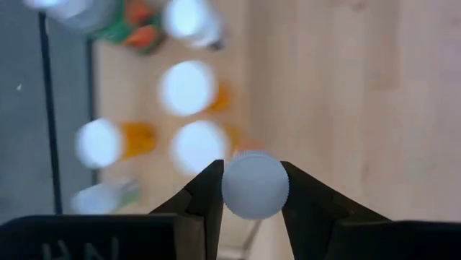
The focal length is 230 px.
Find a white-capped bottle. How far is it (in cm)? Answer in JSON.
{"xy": [255, 185], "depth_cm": 8.8}
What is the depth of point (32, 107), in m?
1.31
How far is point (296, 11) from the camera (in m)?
0.37
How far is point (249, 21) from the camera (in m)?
0.39
